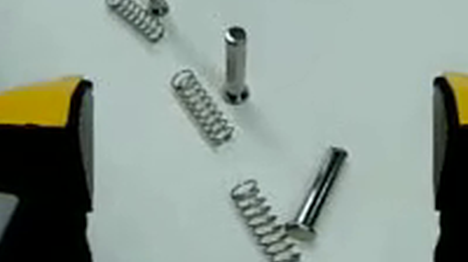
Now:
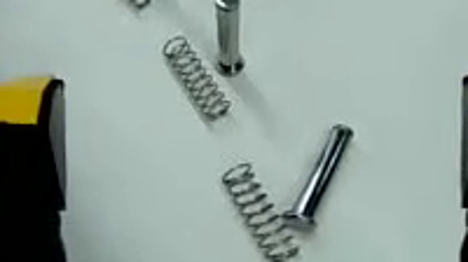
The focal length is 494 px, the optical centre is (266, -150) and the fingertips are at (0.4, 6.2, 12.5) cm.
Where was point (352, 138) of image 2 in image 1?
[346, 158]
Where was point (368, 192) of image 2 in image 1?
[362, 206]
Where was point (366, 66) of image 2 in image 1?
[359, 95]
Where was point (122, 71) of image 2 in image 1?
[137, 99]
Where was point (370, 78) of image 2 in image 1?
[362, 103]
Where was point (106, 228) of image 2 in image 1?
[123, 239]
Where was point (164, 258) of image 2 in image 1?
out of view
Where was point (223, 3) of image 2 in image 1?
[232, 38]
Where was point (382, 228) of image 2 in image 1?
[375, 237]
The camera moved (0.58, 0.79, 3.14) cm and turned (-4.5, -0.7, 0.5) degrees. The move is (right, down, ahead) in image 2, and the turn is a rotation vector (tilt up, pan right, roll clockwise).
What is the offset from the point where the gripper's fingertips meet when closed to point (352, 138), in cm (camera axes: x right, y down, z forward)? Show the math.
Same point in image 1: (346, 158)
Lens distortion: too large to triangulate
Estimated depth ≈ 21.9 cm
Right of the camera ≈ 4.4 cm
Down from the camera ≈ 14.7 cm
From the fingertips = (right, down, depth) - fingertips = (4.4, 14.7, 21.9) - (0.4, 6.2, 12.5) = (4.0, 8.5, 9.4) cm
Would closing now pinch that exact spot? no
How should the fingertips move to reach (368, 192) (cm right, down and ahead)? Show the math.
Same point in image 1: (362, 206)
Lens distortion: too large to triangulate
Estimated depth ≈ 19.1 cm
Right of the camera ≈ 4.9 cm
Down from the camera ≈ 16.4 cm
From the fingertips = (right, down, depth) - fingertips = (4.9, 16.4, 19.1) - (0.4, 6.2, 12.5) = (4.5, 10.2, 6.6) cm
Would closing now pinch that exact spot? no
